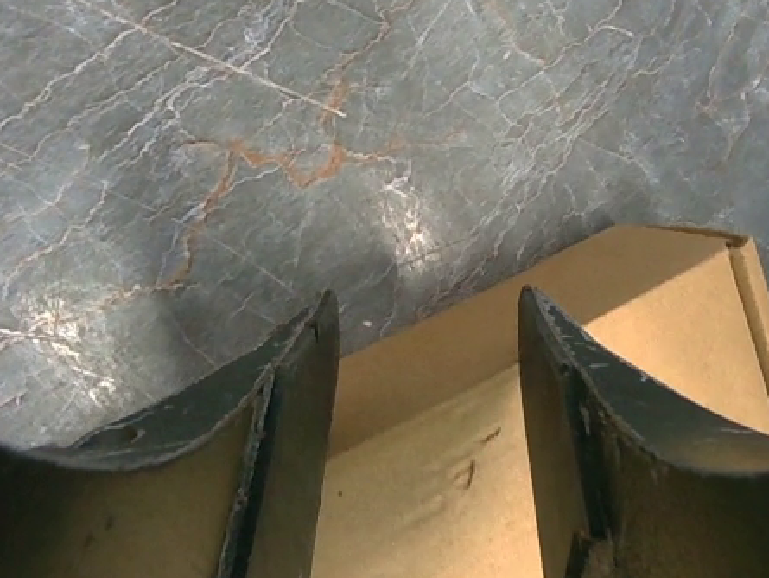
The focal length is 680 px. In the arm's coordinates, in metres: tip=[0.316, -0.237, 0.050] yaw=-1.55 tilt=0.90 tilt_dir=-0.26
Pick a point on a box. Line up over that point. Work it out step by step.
Box: pixel (427, 523)
Going straight down, the gripper lands at: (377, 289)
Offset right in the image ≈ -0.002 m
Offset up in the image ≈ -0.043 m
Image right, in the arm's axes = (cos(yaw), sin(yaw)) = (cos(-1.55), sin(-1.55)) = (0.021, -1.000)
Image up, in the arm's axes = (-sin(yaw), cos(yaw)) = (1.000, 0.021)
Move = offset right × image right + offset up × image up = -0.002 × (0.021, -1.000) + (-0.043) × (1.000, 0.021) = (-0.043, 0.001) m
Goal = tip + move = (0.316, -0.237) + (-0.043, 0.001) = (0.273, -0.236) m
Distance to move = √((-0.043)² + 0.001²) = 0.043 m
Already lined up (within 0.02 m)? 0.043 ≥ 0.02, so no
